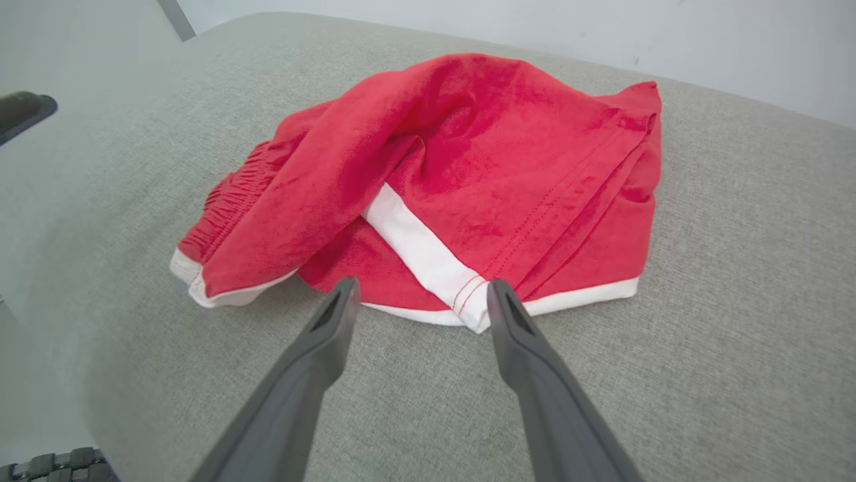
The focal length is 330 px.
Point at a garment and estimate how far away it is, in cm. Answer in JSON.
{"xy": [465, 176], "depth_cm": 18.3}
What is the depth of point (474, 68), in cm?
18.6
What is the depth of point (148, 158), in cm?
27.0
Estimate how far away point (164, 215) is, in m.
0.230
